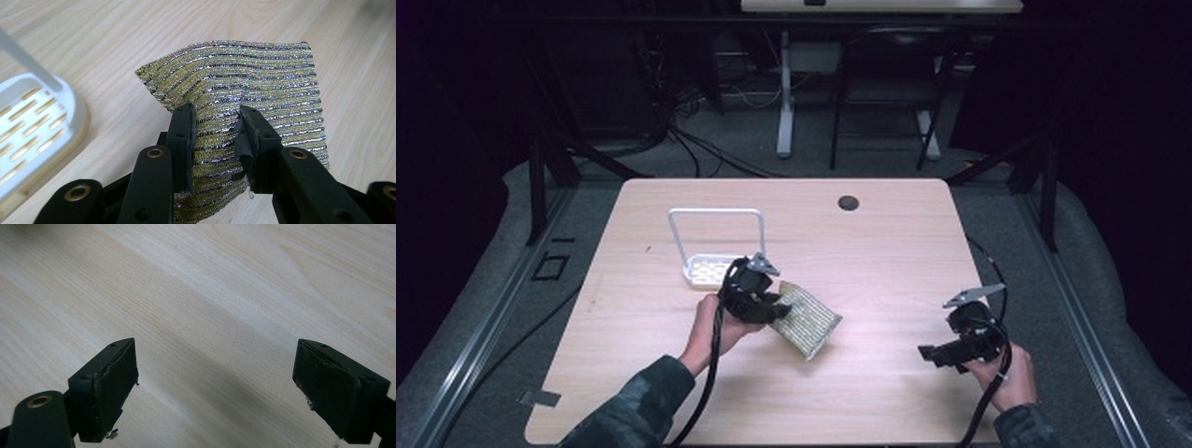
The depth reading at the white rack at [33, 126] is 15.7 centimetres.
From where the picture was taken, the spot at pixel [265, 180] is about 7.8 centimetres away.
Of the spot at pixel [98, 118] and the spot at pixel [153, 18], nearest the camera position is the spot at pixel [98, 118].
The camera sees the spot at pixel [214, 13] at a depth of 22.9 centimetres.
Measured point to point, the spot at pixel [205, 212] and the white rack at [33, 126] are 15.1 centimetres apart.
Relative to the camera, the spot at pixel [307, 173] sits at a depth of 6.1 centimetres.
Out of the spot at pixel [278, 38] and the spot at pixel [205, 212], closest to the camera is the spot at pixel [205, 212].
